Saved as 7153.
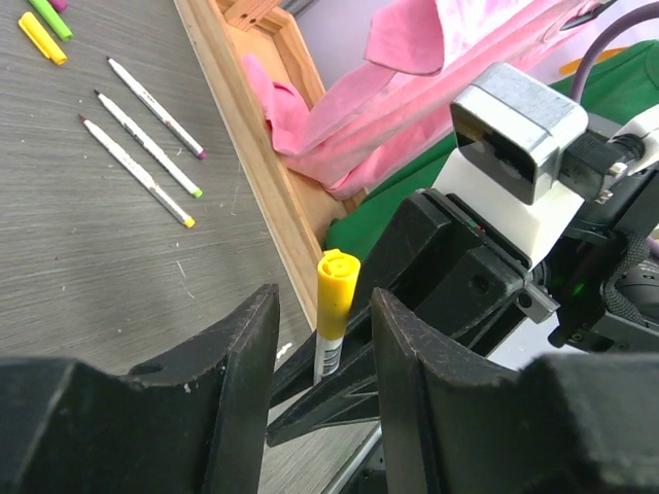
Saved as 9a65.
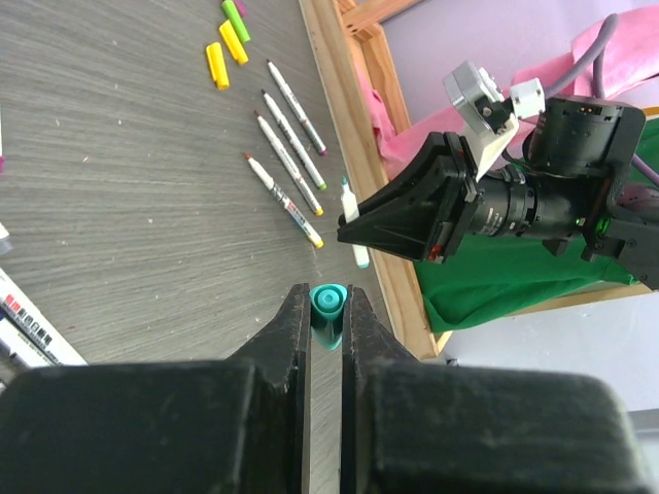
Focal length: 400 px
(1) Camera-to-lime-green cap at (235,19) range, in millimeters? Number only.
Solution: 413
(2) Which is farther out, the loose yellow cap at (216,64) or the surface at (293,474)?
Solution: loose yellow cap at (216,64)
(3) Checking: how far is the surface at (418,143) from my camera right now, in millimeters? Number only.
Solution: 538
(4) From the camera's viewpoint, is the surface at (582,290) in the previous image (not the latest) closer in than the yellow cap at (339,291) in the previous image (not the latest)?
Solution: no
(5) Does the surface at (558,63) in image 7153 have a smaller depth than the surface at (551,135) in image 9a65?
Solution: no
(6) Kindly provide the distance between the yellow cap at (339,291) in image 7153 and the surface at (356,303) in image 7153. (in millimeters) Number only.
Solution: 62
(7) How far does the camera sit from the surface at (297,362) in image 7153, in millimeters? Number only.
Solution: 178
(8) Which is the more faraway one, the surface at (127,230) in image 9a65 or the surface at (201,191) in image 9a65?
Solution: surface at (201,191) in image 9a65
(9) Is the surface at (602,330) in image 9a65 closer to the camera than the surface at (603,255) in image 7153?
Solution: no
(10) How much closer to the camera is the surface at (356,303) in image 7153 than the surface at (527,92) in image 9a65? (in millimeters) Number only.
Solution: 80
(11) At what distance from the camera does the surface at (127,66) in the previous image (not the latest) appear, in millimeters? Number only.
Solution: 417
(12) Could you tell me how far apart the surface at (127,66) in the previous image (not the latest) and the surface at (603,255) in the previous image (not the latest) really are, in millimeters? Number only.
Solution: 457
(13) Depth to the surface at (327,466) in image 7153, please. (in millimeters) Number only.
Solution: 445
